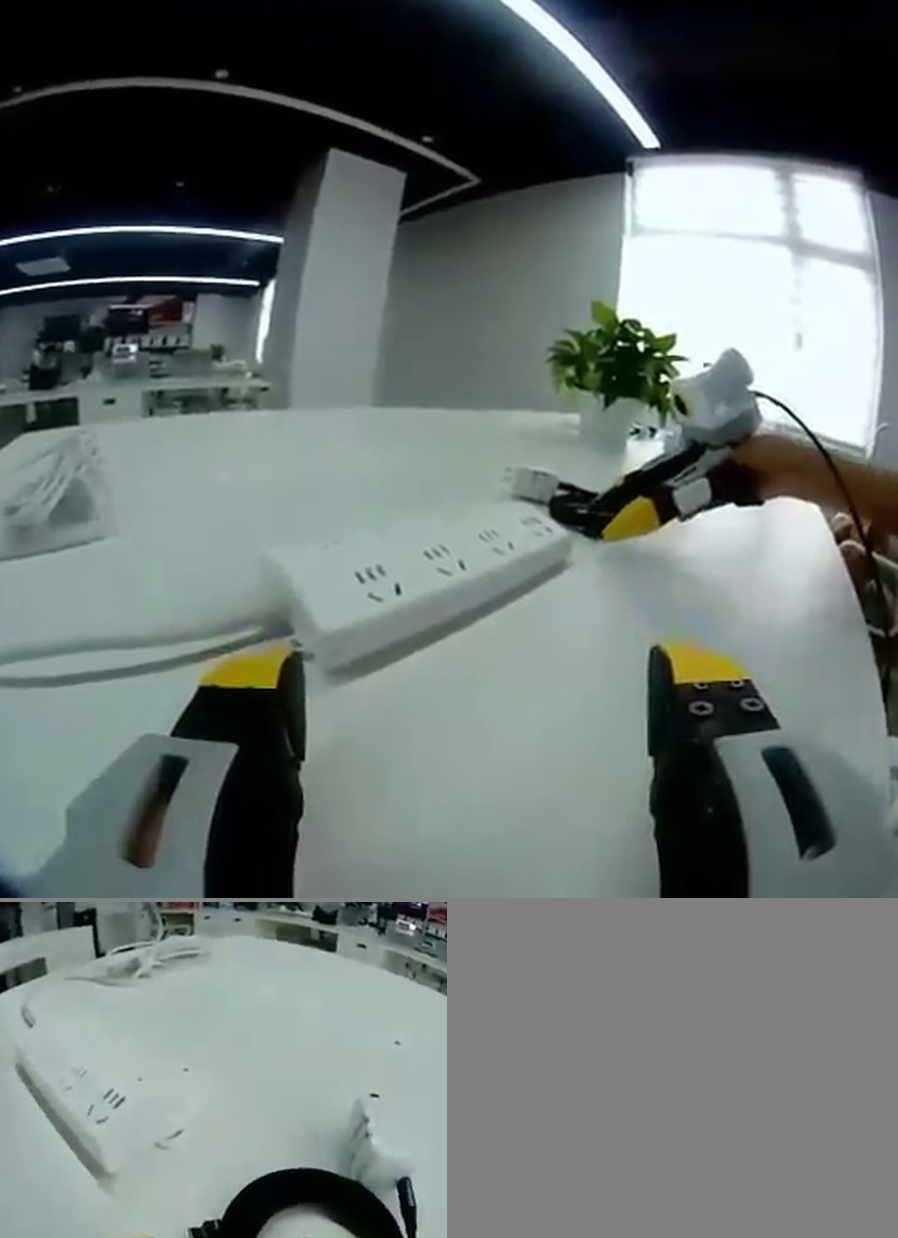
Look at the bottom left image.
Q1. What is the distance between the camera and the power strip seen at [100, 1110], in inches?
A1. 6 in

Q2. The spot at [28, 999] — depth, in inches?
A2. 18 in

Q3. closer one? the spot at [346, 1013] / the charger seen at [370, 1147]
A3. The charger seen at [370, 1147]

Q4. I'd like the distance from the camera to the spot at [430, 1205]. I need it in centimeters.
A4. 13 cm

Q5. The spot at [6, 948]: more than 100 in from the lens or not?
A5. Nope

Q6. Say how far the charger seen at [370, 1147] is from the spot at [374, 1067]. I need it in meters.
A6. 0.16 m

